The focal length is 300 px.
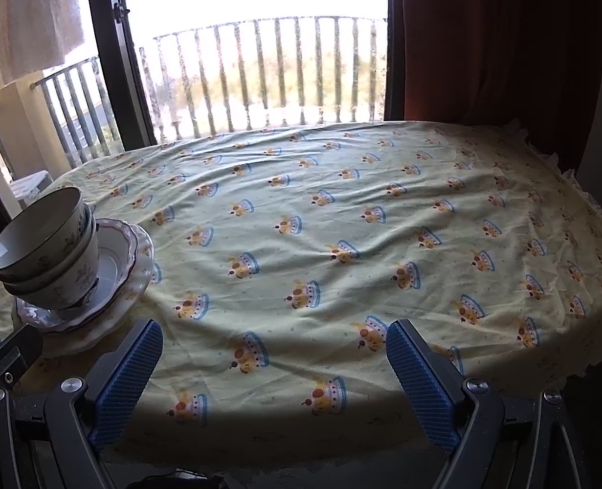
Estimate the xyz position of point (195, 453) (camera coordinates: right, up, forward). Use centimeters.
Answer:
(-8.9, -18.8, 21.0)

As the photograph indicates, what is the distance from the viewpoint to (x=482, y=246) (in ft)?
1.167

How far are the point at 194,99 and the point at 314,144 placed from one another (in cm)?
43.1

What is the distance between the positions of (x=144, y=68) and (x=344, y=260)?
0.771m

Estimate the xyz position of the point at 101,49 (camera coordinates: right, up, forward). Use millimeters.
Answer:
(-499, 505, 525)

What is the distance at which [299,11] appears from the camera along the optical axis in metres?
0.624

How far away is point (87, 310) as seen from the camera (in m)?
0.249

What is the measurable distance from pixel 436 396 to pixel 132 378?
0.097 metres

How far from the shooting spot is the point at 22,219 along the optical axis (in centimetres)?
22.8

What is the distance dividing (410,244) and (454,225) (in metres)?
0.089

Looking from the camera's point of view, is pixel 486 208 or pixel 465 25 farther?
pixel 465 25

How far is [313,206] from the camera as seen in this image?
423 millimetres

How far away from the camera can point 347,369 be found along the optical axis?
246mm

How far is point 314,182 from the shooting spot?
1.539ft

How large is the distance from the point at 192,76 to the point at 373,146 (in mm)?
537

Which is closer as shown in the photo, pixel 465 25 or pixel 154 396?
pixel 154 396

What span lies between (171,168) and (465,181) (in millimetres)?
541

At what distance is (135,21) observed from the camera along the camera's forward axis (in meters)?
0.553

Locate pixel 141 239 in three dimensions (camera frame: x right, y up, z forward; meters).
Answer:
(-0.184, 0.005, 0.315)

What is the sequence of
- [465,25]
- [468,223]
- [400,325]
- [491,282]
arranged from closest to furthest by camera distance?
1. [400,325]
2. [491,282]
3. [468,223]
4. [465,25]

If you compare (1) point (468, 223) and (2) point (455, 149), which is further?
(2) point (455, 149)

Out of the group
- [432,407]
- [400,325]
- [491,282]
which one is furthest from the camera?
[491,282]

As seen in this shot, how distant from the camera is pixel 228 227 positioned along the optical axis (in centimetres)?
39.4
